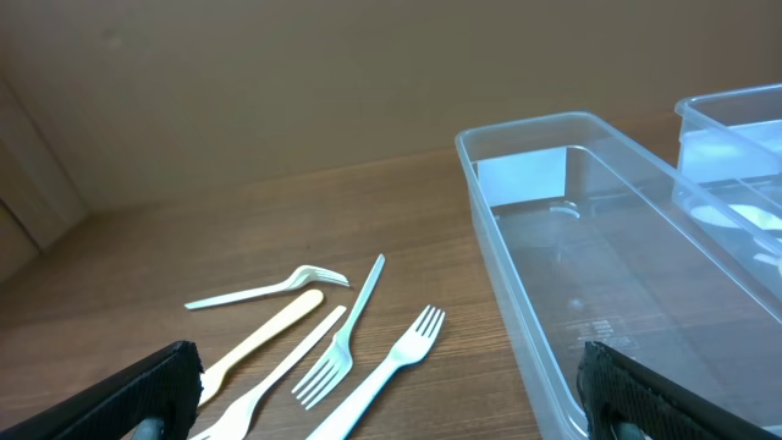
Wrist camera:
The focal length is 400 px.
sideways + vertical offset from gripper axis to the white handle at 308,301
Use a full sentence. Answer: The alignment correction needed for the white handle at 308,301 in the end effector's frame is 8 cm to the left and 15 cm down.
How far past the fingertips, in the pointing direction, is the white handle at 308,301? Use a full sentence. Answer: To be level with the white handle at 308,301, the gripper must still advance 23 cm.
